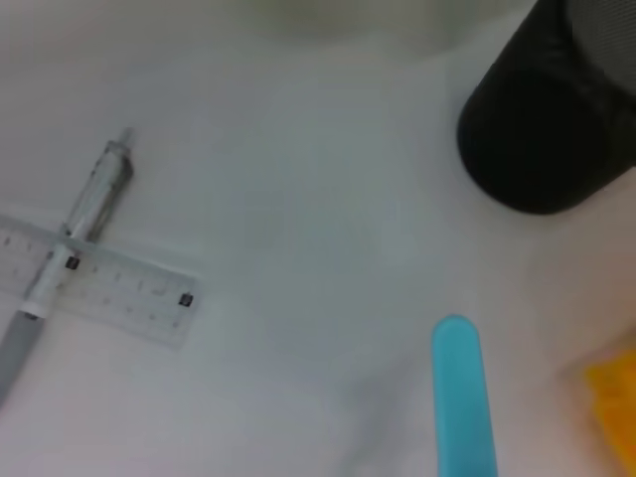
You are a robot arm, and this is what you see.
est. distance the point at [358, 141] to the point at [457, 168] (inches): 2
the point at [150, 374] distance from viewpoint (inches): 10
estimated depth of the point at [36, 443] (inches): 9
